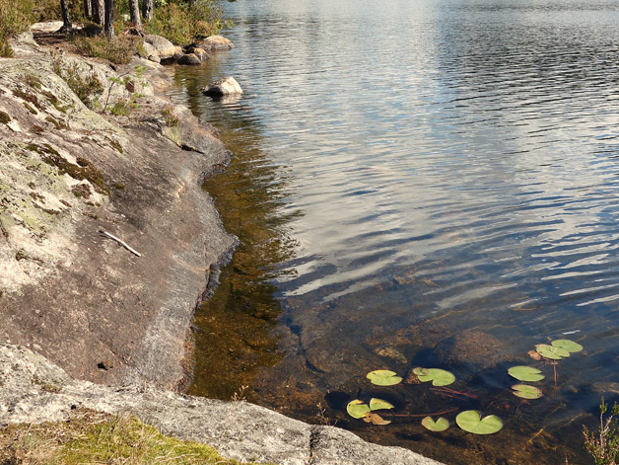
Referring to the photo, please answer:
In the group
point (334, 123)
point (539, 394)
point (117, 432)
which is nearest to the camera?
point (117, 432)

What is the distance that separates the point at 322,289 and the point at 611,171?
10.6 meters

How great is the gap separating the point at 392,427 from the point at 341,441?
2.05 metres

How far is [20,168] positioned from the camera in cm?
901

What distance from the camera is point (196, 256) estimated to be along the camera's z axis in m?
10.7

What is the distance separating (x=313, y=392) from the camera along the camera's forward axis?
7.68m

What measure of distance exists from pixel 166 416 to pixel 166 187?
8.29m

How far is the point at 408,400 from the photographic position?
758cm

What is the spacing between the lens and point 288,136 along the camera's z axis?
20.3 metres

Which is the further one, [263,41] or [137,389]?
[263,41]

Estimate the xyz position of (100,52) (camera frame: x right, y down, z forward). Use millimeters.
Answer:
(-8653, -7403, 24117)

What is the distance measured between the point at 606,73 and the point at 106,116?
2930cm

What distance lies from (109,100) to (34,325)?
448 inches

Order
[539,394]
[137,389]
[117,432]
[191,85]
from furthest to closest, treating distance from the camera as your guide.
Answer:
1. [191,85]
2. [539,394]
3. [137,389]
4. [117,432]

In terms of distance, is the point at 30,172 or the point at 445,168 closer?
the point at 30,172

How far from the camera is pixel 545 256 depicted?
1157cm

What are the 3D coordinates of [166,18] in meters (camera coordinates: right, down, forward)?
(-10.26, -15.27, 41.96)

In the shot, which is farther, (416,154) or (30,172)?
(416,154)

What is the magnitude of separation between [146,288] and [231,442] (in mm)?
4464

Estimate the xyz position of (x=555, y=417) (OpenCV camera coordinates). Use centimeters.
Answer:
(289, 217, 737)

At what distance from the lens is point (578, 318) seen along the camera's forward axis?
9459mm

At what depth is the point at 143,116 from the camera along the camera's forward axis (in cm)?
1663

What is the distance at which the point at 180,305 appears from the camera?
29.5ft
